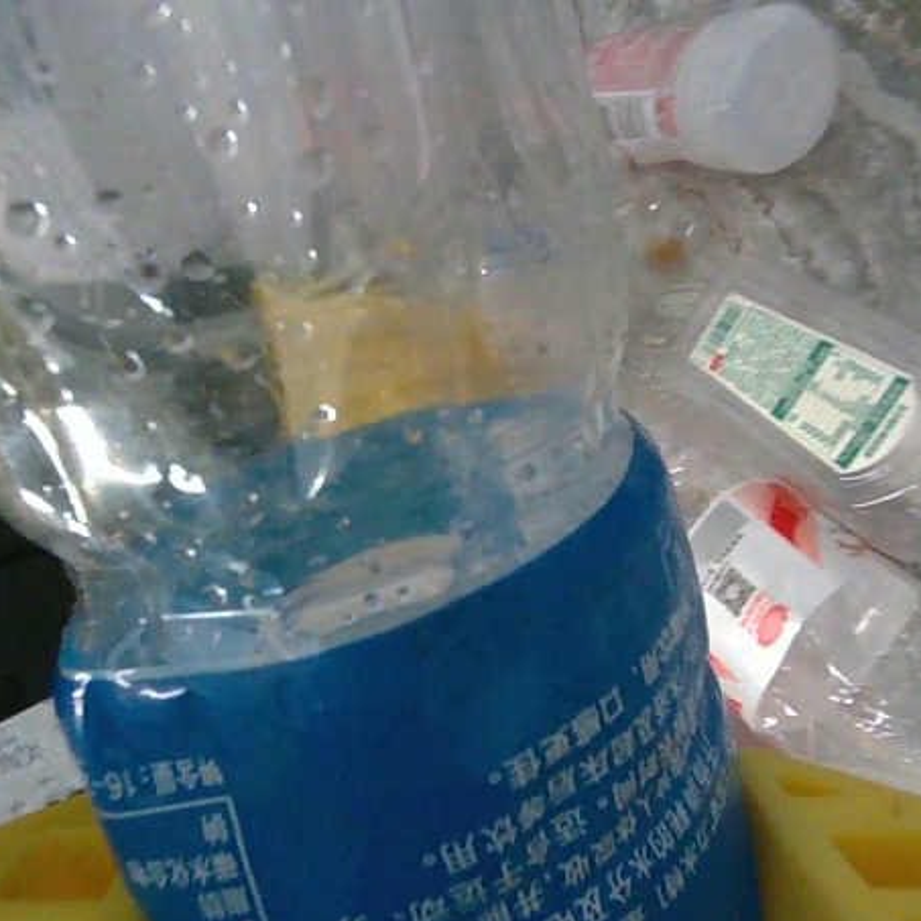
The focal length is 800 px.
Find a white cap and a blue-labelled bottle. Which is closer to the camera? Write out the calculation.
White cap: pixel (759, 76), depth ~ 27.3 cm
Blue-labelled bottle: pixel (259, 275), depth ~ 6.4 cm
Depths: 6.4 < 27.3
Answer: blue-labelled bottle
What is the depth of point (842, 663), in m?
0.22
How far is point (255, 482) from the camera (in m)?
0.06
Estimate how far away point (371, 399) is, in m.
0.06
